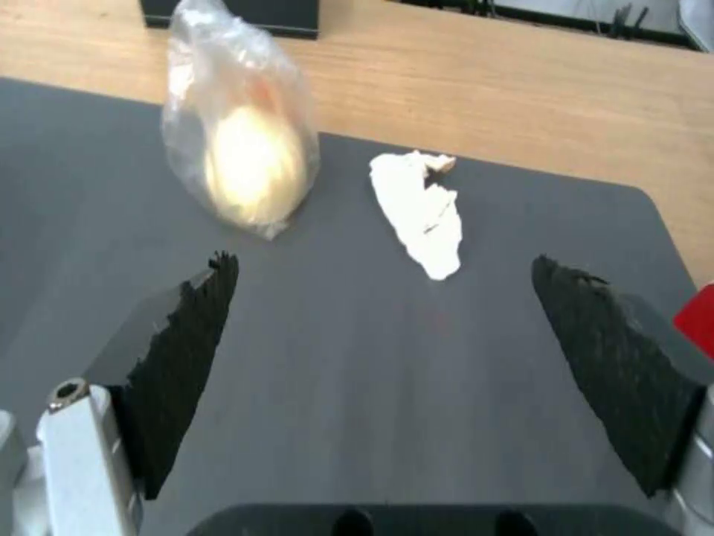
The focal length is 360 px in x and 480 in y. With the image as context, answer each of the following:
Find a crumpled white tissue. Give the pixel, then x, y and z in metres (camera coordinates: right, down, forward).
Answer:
(424,216), at (0.049, -0.029, 0.273)

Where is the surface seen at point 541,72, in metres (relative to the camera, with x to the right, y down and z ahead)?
(0.226, -0.182, 0.449)

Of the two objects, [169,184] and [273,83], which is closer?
[273,83]

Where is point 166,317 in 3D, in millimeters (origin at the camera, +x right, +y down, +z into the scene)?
(-46, 9, 86)

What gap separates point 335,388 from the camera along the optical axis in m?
0.215

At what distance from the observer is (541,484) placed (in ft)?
0.656

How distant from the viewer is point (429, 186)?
311 mm

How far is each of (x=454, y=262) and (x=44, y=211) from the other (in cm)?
29.2

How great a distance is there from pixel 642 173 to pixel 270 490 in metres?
0.414

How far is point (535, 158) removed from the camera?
1.169 feet

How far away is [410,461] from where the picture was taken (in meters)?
0.199

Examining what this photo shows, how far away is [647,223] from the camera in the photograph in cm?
32.3

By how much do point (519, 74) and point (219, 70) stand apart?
1.203ft

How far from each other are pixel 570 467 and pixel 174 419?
0.696ft

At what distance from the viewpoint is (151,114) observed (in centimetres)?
31.9

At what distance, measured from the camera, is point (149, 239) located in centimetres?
25.2

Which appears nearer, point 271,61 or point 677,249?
point 271,61

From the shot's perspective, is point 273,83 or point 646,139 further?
point 646,139
